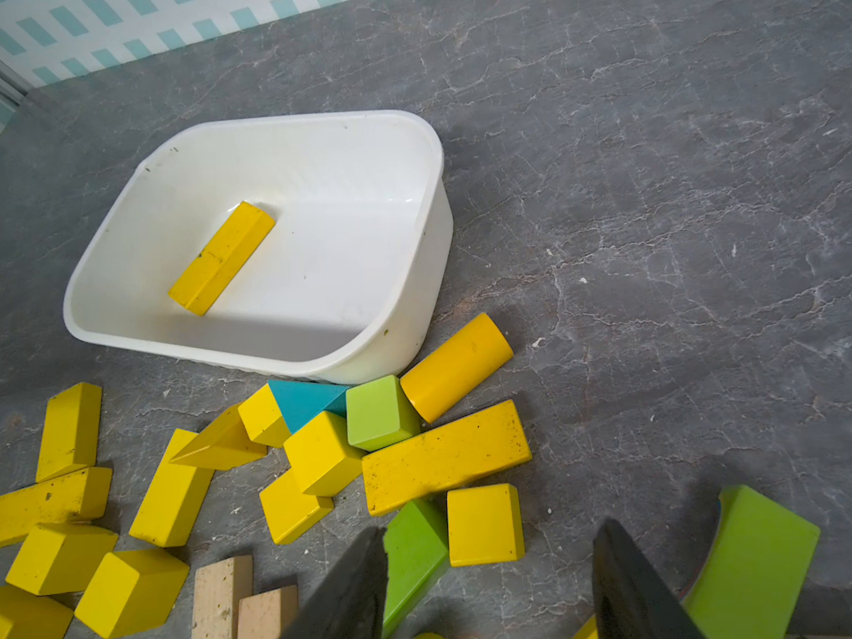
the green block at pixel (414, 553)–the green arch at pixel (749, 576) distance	13.6 centimeters
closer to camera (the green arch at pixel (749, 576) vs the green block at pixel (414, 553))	the green arch
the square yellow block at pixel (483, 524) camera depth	17.5 centimeters
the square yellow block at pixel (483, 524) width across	3.3 centimeters
